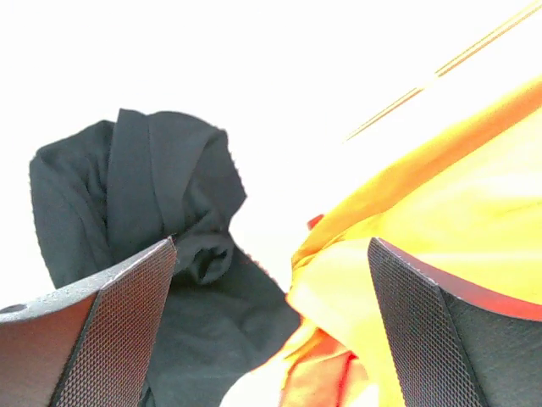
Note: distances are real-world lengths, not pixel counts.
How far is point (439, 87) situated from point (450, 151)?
8.4 centimetres

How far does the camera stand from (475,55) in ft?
0.855

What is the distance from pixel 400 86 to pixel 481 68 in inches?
2.67

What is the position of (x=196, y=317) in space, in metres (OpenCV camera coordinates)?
(-0.076, 0.109, 0.323)

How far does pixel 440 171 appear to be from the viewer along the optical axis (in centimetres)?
37.3

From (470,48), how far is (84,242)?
14.78 inches

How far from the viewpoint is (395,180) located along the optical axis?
1.367 feet

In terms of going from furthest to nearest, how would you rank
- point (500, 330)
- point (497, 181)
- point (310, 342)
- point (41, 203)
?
point (310, 342) > point (41, 203) > point (497, 181) > point (500, 330)

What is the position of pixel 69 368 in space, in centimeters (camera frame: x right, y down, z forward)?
(-4.6, 3.6, 7.3)

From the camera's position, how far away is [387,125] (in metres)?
0.361

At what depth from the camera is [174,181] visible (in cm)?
34.6

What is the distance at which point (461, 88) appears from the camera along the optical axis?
11.42 inches

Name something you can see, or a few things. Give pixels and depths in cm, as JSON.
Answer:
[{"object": "heaped black t-shirt", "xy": [144, 186], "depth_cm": 33.9}]

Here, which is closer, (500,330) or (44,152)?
(500,330)

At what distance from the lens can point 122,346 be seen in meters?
0.098

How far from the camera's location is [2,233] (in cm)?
35.7

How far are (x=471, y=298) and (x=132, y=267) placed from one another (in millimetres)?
98

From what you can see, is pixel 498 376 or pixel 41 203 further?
pixel 41 203
